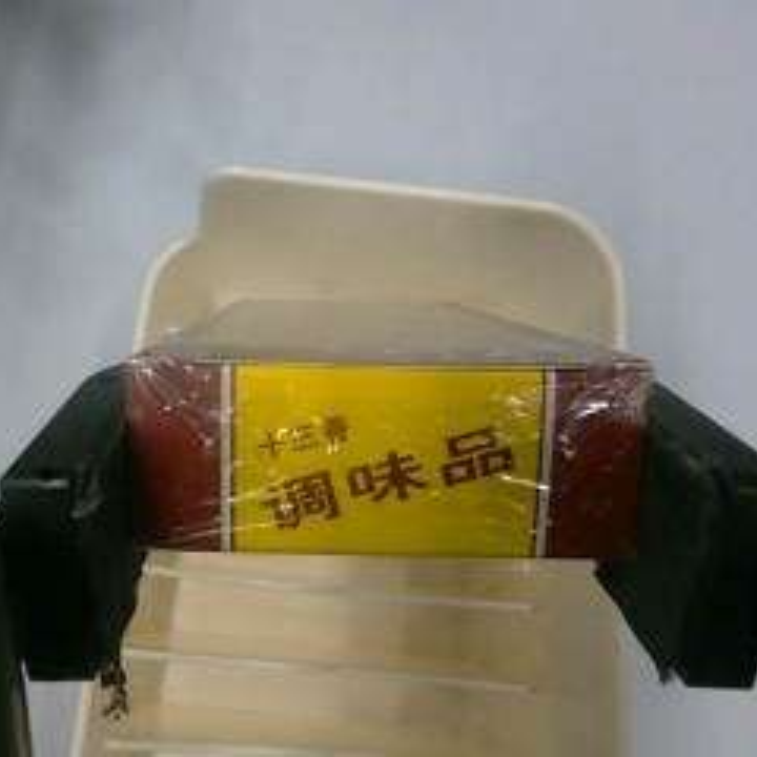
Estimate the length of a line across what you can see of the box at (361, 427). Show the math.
Actual span ≈ 5.9 cm
Endpoints: (126, 423), (640, 433)
Apparent span = √((640 - 126)² + (433 - 423)²) = 514 px
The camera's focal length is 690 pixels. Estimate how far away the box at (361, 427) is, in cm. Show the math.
Depth = focal length · actual span / apparent span = 690 · 5.9 / 514 = 7.9 cm
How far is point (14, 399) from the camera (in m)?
0.27
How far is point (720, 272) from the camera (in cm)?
30.1
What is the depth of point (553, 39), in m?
0.32
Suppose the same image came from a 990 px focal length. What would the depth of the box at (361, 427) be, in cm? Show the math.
Depth = focal length · actual span / apparent span = 990 · 5.9 / 514 = 11.4 cm
